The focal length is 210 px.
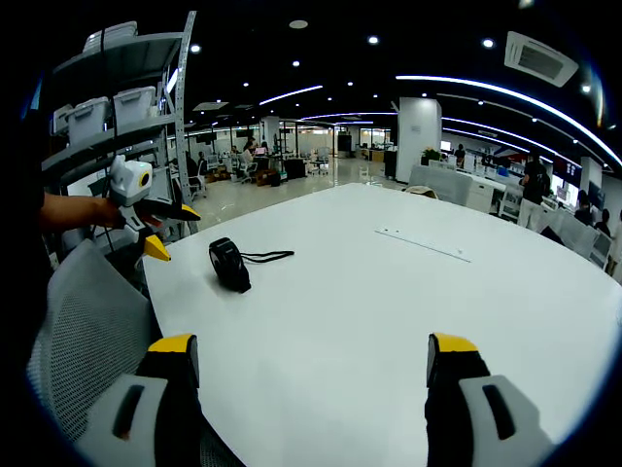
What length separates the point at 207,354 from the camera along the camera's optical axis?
0.756ft

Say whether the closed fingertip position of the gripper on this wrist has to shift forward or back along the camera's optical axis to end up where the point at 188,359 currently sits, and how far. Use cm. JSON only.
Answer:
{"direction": "back", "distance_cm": 5.3}

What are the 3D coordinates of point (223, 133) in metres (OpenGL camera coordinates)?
(-2.973, 3.483, -5.548)

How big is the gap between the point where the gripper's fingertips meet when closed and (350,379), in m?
0.141

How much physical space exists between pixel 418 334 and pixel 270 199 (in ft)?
12.440

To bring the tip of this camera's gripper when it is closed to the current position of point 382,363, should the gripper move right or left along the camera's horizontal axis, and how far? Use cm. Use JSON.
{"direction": "right", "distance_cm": 8.5}

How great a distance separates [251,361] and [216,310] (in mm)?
125

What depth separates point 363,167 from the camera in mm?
5751

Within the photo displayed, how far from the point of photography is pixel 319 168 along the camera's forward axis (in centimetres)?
570.0

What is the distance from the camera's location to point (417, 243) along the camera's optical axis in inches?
20.35

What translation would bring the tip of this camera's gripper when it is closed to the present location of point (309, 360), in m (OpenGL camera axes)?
(-0.011, -0.094, -0.111)

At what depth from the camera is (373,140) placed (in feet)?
18.901

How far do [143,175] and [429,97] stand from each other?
6.329 meters

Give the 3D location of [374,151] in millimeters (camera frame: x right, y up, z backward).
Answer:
(1877, 2805, -5803)

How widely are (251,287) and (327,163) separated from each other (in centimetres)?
603.1

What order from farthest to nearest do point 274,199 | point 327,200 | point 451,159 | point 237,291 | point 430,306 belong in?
point 451,159, point 274,199, point 327,200, point 237,291, point 430,306

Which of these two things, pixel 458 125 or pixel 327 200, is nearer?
pixel 327 200

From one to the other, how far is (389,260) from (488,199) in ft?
10.277

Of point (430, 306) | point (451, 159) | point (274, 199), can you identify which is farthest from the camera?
point (451, 159)

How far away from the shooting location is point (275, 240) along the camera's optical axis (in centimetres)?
54.8

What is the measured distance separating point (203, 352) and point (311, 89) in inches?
237.45

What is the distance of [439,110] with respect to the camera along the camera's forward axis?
411.9cm

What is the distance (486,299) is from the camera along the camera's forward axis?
0.298 meters

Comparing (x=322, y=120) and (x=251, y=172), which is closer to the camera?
(x=251, y=172)

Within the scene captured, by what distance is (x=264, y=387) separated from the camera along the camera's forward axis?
197 millimetres

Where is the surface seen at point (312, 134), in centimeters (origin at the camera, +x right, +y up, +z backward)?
(-6.6, 327.6, -574.1)

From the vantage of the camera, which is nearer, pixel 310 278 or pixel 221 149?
pixel 310 278
